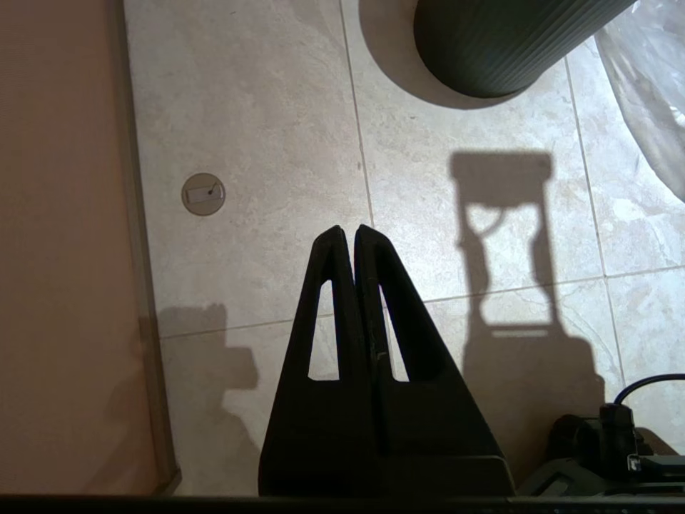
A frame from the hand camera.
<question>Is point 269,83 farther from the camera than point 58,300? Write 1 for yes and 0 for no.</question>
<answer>1</answer>
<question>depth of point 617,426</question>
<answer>17in</answer>
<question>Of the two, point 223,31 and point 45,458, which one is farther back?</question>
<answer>Point 223,31</answer>
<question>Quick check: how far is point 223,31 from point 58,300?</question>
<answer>18in</answer>
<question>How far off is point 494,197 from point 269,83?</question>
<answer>14in</answer>
